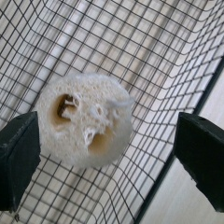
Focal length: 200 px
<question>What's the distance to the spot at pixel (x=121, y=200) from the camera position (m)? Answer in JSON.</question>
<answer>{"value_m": 0.204}</answer>
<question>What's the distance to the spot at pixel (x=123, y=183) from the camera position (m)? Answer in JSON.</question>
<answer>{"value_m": 0.204}</answer>
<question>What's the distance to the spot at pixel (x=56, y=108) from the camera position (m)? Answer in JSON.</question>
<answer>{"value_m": 0.120}</answer>
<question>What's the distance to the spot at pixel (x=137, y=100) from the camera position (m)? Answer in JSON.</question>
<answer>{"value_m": 0.207}</answer>
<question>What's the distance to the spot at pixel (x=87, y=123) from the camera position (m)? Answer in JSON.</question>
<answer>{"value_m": 0.120}</answer>
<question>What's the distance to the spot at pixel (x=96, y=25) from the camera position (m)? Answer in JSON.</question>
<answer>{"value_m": 0.202}</answer>
